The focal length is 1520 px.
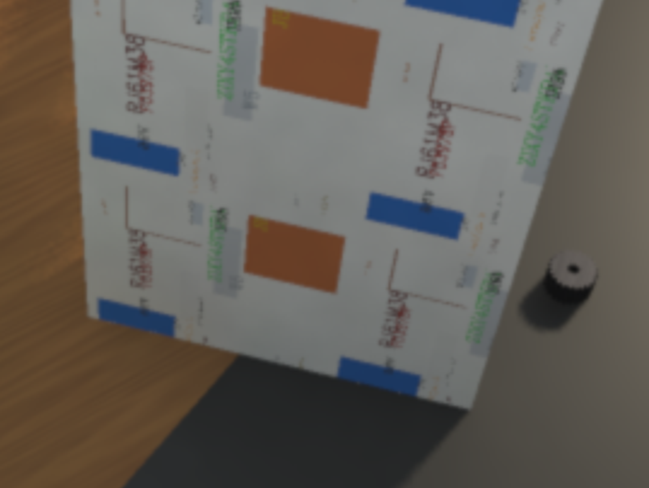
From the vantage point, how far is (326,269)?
652 millimetres

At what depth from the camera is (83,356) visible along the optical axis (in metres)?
0.71

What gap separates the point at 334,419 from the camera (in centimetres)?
70.0

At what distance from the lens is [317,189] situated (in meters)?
0.61

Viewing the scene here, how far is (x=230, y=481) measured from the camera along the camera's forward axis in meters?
0.67

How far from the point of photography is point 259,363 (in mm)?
715

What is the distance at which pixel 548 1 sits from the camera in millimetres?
515

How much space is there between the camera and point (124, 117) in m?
0.61

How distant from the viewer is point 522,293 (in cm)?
75.5
